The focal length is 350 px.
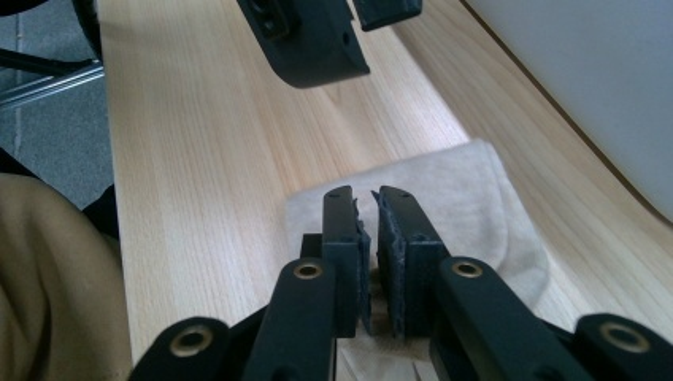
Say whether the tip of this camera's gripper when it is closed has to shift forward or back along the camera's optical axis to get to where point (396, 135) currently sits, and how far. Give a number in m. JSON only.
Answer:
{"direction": "forward", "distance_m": 0.060}

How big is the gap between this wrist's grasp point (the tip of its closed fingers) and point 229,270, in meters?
0.076

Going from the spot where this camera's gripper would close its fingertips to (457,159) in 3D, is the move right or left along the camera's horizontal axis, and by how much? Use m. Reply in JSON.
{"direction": "right", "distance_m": 0.046}

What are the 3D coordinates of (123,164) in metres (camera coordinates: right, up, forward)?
(-0.114, 0.014, 0.184)

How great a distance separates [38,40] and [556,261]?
171.3cm

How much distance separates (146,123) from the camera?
0.194 m

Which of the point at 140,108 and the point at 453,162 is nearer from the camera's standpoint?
the point at 453,162

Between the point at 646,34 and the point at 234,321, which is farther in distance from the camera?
the point at 234,321

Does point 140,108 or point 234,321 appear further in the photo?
point 140,108

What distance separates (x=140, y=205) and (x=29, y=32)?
1.630 meters

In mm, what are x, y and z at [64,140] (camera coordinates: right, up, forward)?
(-812, 149, 1022)

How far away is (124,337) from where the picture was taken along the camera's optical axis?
15.4 cm

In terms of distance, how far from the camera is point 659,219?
142 mm

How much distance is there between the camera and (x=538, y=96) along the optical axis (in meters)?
0.172

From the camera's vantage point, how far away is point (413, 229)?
0.067 m

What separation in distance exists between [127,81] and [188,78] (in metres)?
0.040

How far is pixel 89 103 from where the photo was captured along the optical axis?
1.072 m

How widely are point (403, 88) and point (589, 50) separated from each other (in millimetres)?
80

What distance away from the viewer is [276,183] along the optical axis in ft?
0.553

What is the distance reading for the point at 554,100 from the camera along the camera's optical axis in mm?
170

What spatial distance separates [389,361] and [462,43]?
167mm

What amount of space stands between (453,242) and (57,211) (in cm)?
20.6

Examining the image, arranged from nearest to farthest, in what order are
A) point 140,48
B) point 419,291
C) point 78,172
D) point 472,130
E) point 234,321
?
1. point 419,291
2. point 234,321
3. point 472,130
4. point 140,48
5. point 78,172

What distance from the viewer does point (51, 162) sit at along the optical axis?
0.993 metres

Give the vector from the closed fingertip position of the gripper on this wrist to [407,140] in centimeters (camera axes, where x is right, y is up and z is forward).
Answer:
(2.6, 3.1, 5.8)

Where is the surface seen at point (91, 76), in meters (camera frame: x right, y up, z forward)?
(-0.801, 0.371, 1.121)

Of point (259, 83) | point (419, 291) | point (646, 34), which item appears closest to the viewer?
point (419, 291)
